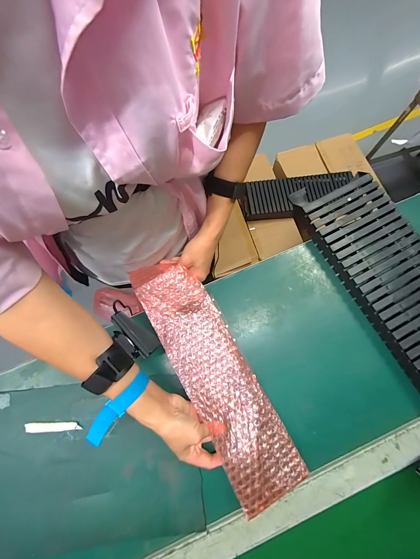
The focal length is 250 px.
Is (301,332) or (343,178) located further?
(343,178)

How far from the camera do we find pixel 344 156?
106.6 cm

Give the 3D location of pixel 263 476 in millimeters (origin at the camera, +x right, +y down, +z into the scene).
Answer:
(69, 254, 328)

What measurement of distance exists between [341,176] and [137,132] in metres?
0.999

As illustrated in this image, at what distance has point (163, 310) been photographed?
1.276 ft

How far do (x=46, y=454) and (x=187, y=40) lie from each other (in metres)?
0.490

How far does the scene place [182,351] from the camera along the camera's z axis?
1.232ft

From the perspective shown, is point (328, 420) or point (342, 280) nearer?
point (328, 420)

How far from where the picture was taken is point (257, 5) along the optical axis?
17.0cm

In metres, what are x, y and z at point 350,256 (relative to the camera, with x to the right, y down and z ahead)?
(0.229, -0.037, 0.415)

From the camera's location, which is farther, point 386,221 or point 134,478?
point 386,221

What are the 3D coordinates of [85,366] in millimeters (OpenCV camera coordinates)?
(-132, 92, 268)

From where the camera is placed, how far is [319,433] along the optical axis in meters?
0.360

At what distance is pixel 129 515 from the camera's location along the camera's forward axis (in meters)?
0.333

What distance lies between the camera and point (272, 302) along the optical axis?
41.2 centimetres

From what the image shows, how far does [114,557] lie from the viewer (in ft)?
1.065

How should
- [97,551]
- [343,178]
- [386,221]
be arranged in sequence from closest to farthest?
[97,551], [386,221], [343,178]

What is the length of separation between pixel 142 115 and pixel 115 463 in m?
0.416

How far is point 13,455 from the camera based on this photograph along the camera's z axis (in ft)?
1.168

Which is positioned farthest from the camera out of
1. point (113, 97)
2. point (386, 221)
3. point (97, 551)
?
point (386, 221)

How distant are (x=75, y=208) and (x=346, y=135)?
1.241 m

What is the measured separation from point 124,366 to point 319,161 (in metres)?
1.146

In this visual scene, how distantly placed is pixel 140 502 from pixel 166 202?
1.314 ft
